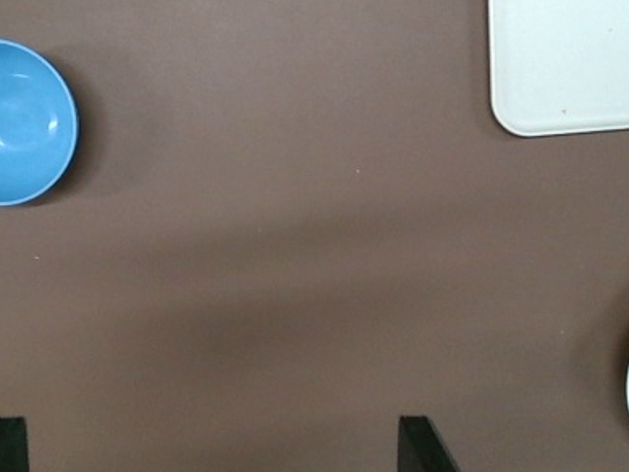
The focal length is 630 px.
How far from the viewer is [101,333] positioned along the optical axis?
1.880 ft

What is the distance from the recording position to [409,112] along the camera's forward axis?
55.5cm

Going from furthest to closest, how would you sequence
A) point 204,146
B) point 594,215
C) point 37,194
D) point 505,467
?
point 505,467
point 594,215
point 204,146
point 37,194

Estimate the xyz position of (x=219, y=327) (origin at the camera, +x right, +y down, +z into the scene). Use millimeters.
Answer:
(-89, 84, 581)

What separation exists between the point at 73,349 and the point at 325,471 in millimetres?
266

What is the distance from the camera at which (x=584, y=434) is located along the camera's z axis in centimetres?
63.1

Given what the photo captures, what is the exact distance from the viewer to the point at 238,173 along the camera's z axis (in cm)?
55.3

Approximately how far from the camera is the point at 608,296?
60.4 cm

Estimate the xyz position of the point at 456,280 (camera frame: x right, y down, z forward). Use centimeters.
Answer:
(12.8, 3.9, 58.9)

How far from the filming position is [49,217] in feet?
1.80

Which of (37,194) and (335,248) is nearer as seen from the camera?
(37,194)

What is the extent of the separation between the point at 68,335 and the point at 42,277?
0.06 meters

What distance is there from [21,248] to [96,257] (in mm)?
69

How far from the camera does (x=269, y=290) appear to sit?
577 millimetres

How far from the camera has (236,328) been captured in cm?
58.3

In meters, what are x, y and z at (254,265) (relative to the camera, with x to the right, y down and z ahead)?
(-0.055, 0.027, 0.572)

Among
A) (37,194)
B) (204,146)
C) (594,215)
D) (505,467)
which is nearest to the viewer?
(37,194)

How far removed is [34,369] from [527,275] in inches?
18.34

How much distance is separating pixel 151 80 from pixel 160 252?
155 mm

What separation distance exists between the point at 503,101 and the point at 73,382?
18.46 inches

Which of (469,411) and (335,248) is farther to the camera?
(469,411)

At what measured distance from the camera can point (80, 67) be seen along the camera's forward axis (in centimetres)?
52.3

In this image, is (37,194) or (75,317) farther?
(75,317)
